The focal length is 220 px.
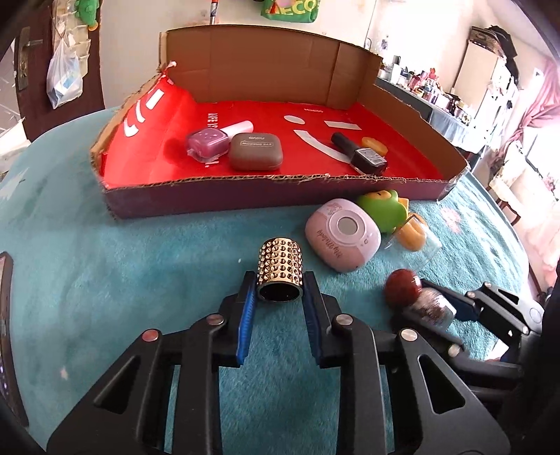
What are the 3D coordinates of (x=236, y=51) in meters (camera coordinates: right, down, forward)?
(-0.064, -0.267, 0.253)

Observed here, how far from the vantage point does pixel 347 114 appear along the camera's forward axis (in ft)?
1.186

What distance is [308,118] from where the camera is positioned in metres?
0.313

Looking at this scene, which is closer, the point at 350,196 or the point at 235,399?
the point at 235,399

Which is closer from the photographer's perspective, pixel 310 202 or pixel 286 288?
pixel 286 288

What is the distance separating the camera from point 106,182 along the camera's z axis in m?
0.108

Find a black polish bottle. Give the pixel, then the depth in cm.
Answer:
(364, 154), 21.6 cm

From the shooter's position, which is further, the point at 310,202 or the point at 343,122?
the point at 343,122

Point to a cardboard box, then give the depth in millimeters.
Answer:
[265,180], 131 millimeters

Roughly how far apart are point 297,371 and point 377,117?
383 mm

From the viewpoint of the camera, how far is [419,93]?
4.099 feet

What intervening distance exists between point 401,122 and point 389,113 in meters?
0.036

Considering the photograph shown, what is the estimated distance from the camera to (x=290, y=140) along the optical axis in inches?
9.60

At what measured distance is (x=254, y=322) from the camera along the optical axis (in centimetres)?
11.1

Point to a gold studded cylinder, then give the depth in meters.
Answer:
(280, 265), 0.111 meters

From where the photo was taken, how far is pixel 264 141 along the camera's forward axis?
0.644 feet

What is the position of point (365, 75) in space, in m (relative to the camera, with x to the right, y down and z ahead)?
(0.167, -0.282, 0.315)

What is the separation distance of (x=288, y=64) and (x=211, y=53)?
12.7 centimetres

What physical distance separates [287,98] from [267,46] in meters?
0.107

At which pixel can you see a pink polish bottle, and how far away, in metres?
(207, 143), 0.183 metres

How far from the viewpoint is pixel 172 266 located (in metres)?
0.124

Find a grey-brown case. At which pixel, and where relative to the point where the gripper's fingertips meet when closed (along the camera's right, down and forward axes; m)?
(255, 150), offset (-0.020, -0.100, 0.055)

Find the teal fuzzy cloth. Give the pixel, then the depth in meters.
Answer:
(122, 280), 0.109 meters
